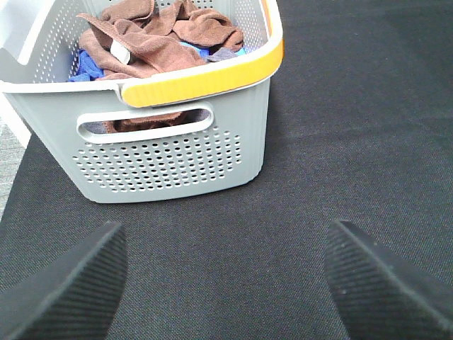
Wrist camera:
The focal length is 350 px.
To get the reddish-brown towel located at (153, 38) out of the picture by the longest sideways route, do I slide it right or left?
=> right
Is it false that the reddish-brown towel located at (153, 38) sits left of the photo's centre?
=> no
